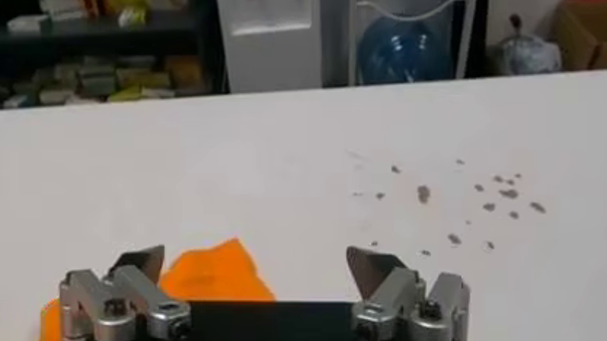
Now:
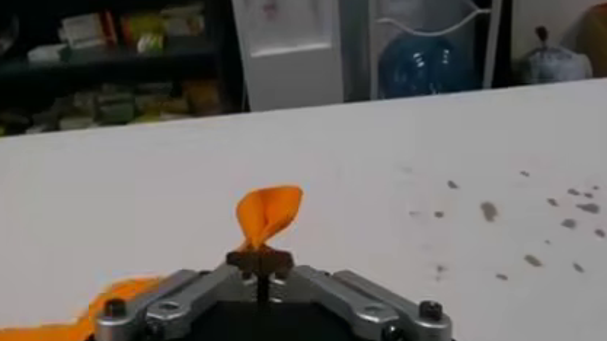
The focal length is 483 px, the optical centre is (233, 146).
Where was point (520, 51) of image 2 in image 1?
[494, 38]
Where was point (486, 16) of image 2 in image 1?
[463, 3]
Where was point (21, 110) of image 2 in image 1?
[1, 79]
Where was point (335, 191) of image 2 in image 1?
[290, 173]
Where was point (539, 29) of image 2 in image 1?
[513, 17]
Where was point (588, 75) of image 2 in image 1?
[557, 64]
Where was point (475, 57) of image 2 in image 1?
[451, 43]
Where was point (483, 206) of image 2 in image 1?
[420, 189]
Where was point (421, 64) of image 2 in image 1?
[399, 48]
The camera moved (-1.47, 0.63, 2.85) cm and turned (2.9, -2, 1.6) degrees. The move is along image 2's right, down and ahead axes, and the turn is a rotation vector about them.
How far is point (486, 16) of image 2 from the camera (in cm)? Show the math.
In image 1: (463, 3)
Lens distortion: small
Corrected for the turn = (463, 3) rotated by (-2.9, 2, -1.6) degrees = (477, 20)
Shift in x = 477 - 486 = -9 px, too small to triangulate
Depth by eye: about 140.3 cm
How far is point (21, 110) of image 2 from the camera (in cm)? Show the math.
In image 1: (1, 79)
Lens distortion: small
Corrected for the turn = (1, 79) rotated by (-2.9, 2, -1.6) degrees = (21, 111)
Shift in y = 111 - 110 = 1 px, too small to triangulate
Depth by eye: about 199.7 cm
